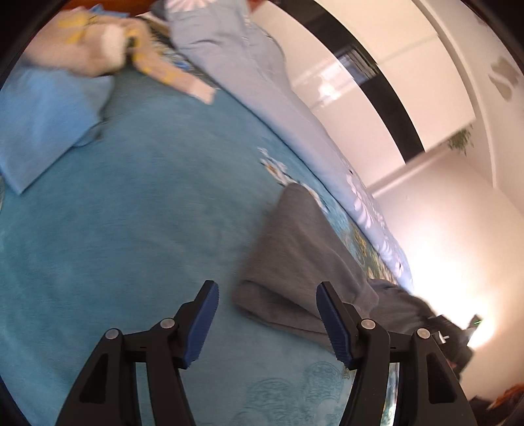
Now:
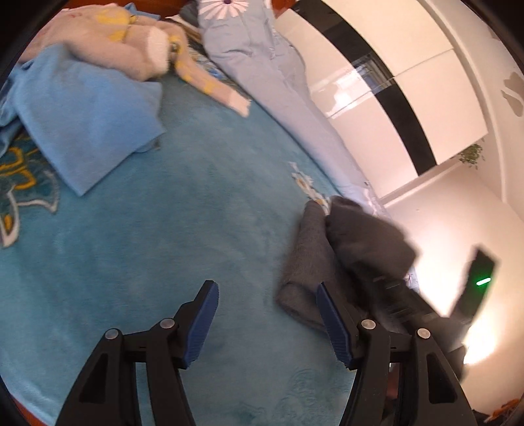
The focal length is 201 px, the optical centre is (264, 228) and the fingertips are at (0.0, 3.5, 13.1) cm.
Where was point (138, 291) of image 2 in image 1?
[63, 287]
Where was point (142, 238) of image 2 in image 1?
[70, 232]
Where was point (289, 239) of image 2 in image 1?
[251, 228]
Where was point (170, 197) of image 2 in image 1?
[104, 188]
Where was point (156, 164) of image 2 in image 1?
[95, 156]
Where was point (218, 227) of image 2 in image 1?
[155, 218]
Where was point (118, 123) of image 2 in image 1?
[56, 119]
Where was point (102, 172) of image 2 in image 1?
[40, 169]
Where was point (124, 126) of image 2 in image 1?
[60, 122]
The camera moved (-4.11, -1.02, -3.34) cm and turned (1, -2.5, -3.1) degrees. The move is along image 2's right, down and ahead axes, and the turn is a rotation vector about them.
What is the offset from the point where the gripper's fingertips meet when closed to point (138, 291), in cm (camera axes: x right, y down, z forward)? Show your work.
Match in image 1: (63, 287)
Lens distortion: too large to triangulate
Estimated depth ≈ 11.2 cm
Right of the camera ≈ -8.6 cm
Down from the camera ≈ 4.3 cm
Offset = (right, down, depth) − fingertips = (-8.6, 4.3, 11.2) − (0.0, 3.5, 13.1) = (-8.6, 0.8, -1.9) cm
Between the fingers? no
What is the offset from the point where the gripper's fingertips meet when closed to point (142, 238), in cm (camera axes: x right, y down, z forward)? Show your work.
Match in image 1: (70, 232)
Lens distortion: too large to triangulate
Estimated depth ≈ 13.1 cm
Right of the camera ≈ -9.2 cm
Down from the camera ≈ 0.8 cm
Offset = (right, down, depth) − fingertips = (-9.2, 0.8, 13.1) − (0.0, 3.5, 13.1) = (-9.2, -2.7, 0.0) cm
Between the fingers? no
